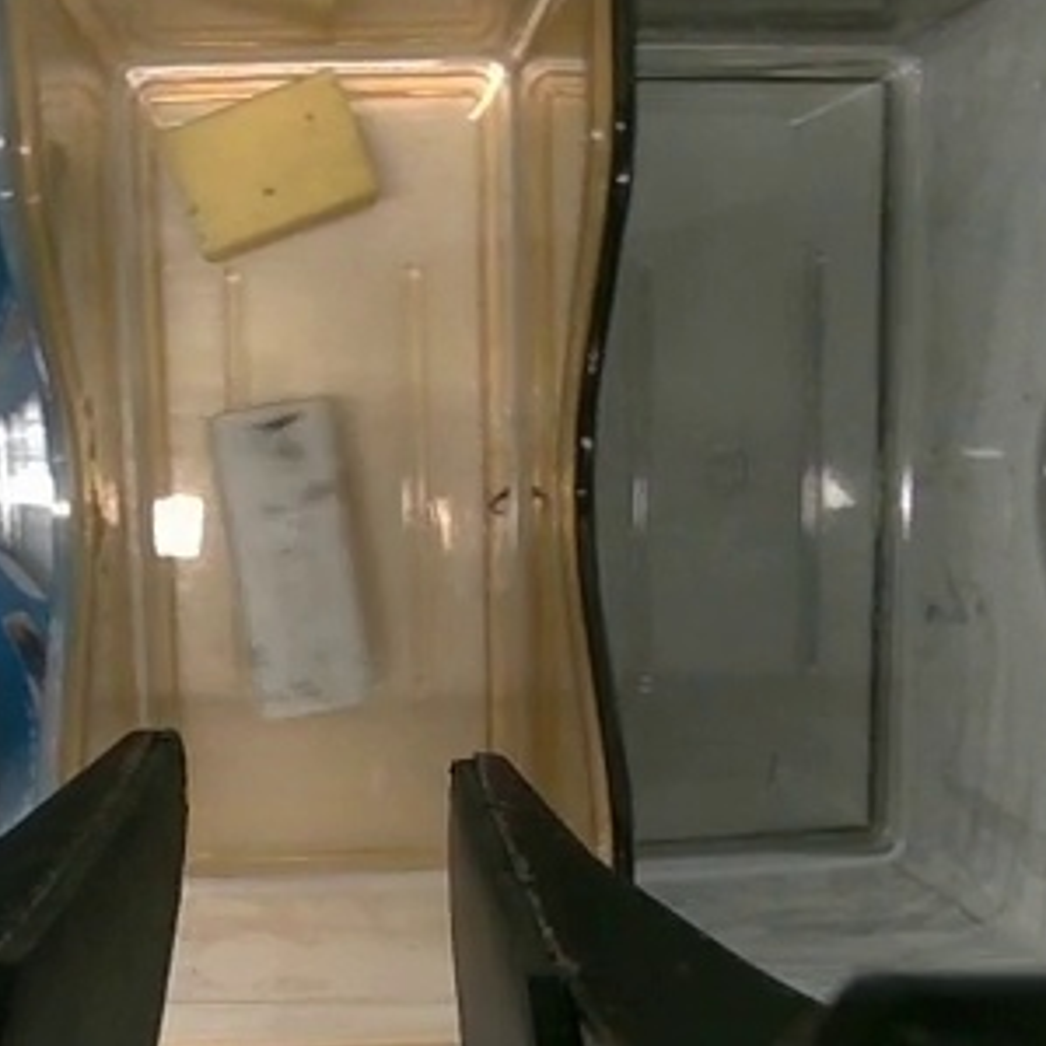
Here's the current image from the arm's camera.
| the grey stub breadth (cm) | 2.1 |
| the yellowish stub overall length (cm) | 3.3 |
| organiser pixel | column 582, row 435 |
